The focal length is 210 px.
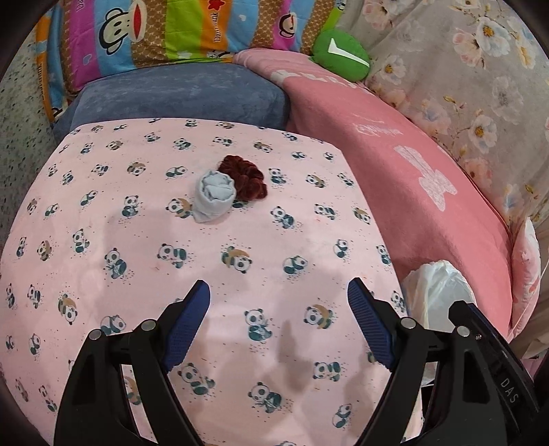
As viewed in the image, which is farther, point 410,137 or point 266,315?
point 410,137

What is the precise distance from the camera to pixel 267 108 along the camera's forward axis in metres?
0.626

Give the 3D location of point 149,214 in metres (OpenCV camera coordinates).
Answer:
(-0.162, -0.013, 0.229)

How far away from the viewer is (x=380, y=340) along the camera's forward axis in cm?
7.2

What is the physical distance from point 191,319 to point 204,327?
11.2cm

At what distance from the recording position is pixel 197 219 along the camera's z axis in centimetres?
24.2

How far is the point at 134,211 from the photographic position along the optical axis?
224 millimetres

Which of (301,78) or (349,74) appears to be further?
(349,74)

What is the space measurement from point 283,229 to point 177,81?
605 mm

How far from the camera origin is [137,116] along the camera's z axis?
1.232 feet

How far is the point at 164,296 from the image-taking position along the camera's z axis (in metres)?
0.185

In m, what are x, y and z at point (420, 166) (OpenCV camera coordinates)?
(0.399, -0.166, 0.485)

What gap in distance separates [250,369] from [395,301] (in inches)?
8.65

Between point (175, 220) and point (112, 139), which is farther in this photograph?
point (112, 139)

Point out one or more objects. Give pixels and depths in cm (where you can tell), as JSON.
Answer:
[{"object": "pink blanket", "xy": [394, 154], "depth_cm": 44.7}, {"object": "striped monkey-print pillow", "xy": [154, 31]}, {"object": "bin liner", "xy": [436, 288], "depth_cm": 36.2}, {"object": "rolled pale grey-blue cloth", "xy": [214, 197], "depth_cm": 21.9}, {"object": "green pouch", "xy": [341, 55], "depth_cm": 82.3}, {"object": "dark red scrunchie", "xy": [245, 180], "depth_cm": 26.2}]

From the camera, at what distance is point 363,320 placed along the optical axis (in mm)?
92

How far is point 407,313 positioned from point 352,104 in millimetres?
632

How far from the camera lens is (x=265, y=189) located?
0.290 meters
